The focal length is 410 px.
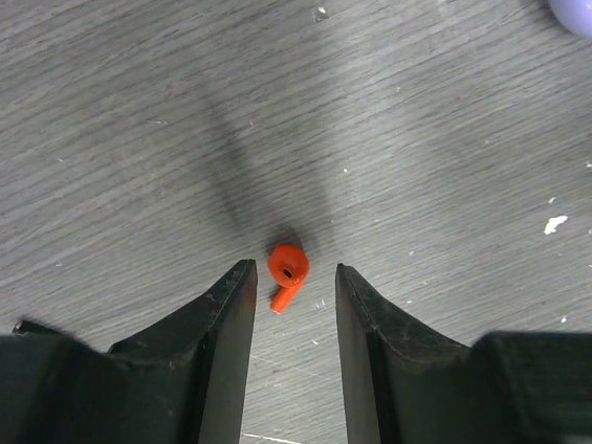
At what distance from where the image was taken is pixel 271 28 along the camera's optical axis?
0.12m

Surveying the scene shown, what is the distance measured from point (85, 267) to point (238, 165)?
0.234 feet

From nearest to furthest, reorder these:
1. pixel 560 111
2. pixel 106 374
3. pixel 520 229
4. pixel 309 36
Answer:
pixel 106 374 < pixel 309 36 < pixel 560 111 < pixel 520 229

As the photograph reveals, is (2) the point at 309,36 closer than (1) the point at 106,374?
No

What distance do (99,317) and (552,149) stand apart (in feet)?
0.63

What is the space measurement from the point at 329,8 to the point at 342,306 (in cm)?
9.0

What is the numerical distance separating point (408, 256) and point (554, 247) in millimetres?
68

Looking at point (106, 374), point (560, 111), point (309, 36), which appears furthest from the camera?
point (560, 111)

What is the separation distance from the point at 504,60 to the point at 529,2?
18 mm

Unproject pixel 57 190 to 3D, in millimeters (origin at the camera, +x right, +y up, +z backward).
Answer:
(-81, 11, -139)

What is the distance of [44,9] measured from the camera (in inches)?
4.45

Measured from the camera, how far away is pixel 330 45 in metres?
0.13

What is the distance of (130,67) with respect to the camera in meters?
0.12

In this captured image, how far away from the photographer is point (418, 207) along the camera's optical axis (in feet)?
0.52

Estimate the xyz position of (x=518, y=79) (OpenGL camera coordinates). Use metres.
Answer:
(0.076, 0.049, -0.139)

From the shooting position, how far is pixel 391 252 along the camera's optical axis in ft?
0.56

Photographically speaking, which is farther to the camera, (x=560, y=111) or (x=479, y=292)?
(x=479, y=292)

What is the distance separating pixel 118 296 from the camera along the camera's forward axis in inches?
6.45

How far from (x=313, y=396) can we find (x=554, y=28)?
0.19m

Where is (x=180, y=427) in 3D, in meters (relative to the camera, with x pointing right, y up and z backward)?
(-0.017, -0.031, -0.062)

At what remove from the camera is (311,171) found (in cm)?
14.7

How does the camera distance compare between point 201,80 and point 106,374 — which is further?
point 201,80

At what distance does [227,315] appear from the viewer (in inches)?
3.68
